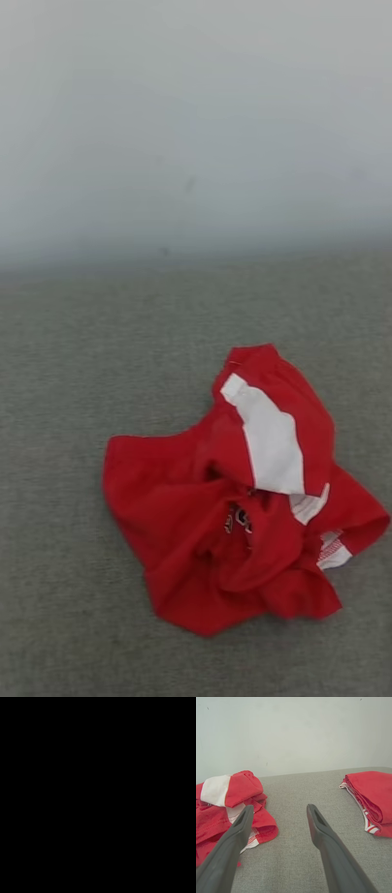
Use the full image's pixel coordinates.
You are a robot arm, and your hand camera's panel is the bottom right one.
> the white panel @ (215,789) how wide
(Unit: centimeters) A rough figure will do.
4 cm.
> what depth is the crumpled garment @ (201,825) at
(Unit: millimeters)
181 mm.
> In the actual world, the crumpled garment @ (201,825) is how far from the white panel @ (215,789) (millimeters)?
56 mm.
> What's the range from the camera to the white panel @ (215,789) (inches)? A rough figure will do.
8 in.
